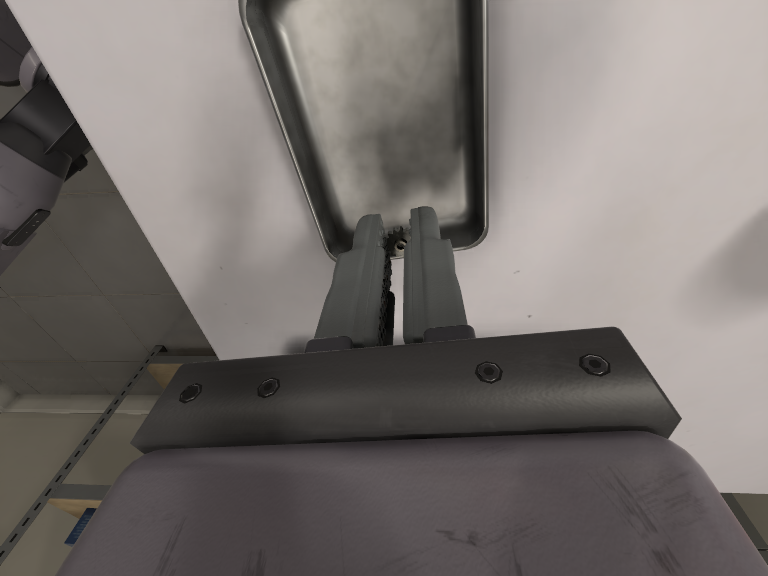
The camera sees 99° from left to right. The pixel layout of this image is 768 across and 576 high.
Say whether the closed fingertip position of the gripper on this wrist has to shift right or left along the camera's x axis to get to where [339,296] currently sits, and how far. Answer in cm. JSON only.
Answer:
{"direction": "left", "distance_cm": 2.1}

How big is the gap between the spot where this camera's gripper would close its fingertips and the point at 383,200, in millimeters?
38

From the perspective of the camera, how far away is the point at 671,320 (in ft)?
0.742

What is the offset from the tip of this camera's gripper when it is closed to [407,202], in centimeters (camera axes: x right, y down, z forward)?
(0.5, -2.3, 2.7)

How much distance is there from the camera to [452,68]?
0.140 meters

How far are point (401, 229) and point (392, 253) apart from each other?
0.044 ft

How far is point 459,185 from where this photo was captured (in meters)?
0.172

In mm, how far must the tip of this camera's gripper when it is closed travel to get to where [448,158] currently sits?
49

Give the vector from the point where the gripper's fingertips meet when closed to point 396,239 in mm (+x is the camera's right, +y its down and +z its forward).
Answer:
(-2, 1, -2)

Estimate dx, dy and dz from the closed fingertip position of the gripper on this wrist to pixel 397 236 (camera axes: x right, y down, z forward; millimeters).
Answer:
(-1, 0, -3)

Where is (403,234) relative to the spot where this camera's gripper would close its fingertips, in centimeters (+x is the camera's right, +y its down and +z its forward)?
(0.1, -0.1, -0.4)

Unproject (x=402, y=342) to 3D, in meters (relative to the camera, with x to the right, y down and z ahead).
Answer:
(0.014, 0.042, 0.255)

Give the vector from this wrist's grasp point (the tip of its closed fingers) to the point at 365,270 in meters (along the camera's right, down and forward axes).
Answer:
(-0.014, 0.017, -0.040)

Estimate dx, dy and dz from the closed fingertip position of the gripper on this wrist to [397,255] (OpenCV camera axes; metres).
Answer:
(-0.001, 0.008, 0.003)

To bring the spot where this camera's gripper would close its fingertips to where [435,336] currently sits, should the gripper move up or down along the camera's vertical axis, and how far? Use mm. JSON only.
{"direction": "down", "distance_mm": 35}

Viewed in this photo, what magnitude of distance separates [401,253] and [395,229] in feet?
0.041

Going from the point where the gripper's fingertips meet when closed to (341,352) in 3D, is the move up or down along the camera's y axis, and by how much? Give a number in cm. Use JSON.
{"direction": "down", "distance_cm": 3.7}

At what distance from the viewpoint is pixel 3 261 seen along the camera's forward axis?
47.9cm

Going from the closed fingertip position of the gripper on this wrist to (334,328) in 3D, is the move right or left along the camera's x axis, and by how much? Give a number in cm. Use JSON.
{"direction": "left", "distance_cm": 2.1}
